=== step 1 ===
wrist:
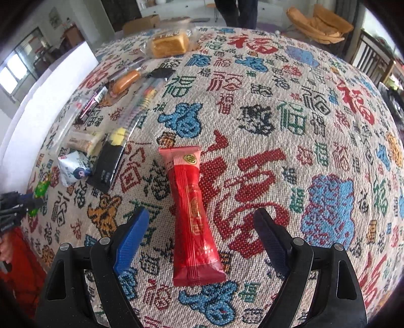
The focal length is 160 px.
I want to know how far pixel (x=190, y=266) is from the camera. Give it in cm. 10.5 centimetres
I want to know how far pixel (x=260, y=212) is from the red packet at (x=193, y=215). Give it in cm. 5.1 centimetres
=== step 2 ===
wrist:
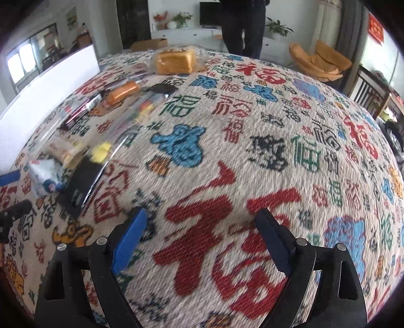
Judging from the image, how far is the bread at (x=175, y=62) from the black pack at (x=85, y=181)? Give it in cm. 24.8 centimetres
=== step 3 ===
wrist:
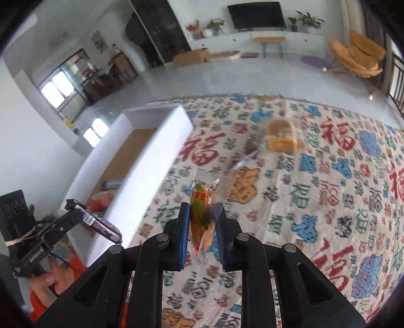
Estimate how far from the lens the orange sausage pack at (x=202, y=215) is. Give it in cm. 10.4 centimetres
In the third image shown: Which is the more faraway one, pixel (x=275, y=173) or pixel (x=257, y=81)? pixel (x=257, y=81)
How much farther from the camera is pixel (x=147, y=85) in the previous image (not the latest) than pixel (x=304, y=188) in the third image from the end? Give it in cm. 9.9 centimetres
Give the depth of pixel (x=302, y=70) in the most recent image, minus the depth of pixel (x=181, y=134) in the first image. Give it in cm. 116.3 centimetres
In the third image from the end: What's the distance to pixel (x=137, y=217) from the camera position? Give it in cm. 9.3 centimetres
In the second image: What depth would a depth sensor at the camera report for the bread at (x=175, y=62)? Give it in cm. 23.8 centimetres
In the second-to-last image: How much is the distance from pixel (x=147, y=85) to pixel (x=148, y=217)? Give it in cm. 23.0 centimetres
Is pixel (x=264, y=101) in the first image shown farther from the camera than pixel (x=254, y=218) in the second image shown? yes
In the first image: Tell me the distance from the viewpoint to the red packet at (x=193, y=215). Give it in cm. 11.9 centimetres
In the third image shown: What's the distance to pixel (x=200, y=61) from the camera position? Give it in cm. 224.8 centimetres
